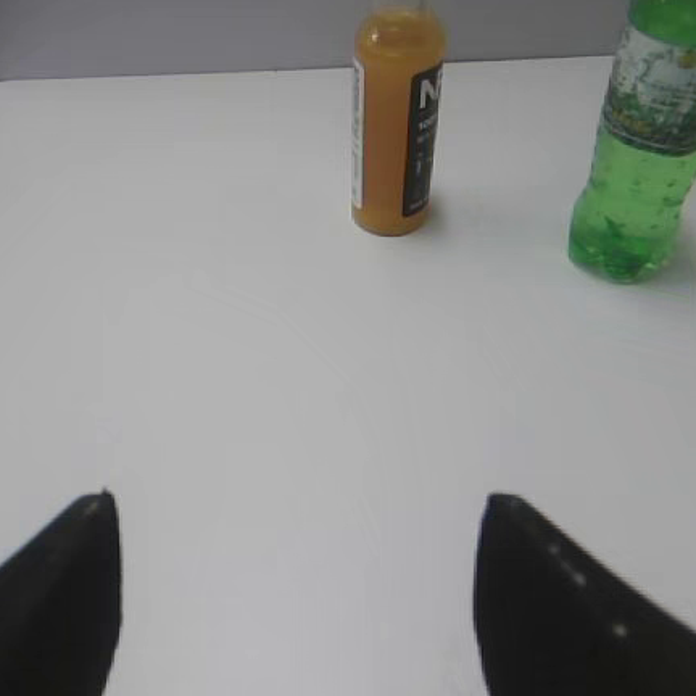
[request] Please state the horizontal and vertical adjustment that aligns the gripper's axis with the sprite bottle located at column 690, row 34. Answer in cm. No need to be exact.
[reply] 17 cm right / 8 cm up
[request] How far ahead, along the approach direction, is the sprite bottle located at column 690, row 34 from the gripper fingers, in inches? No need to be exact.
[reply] 11 in
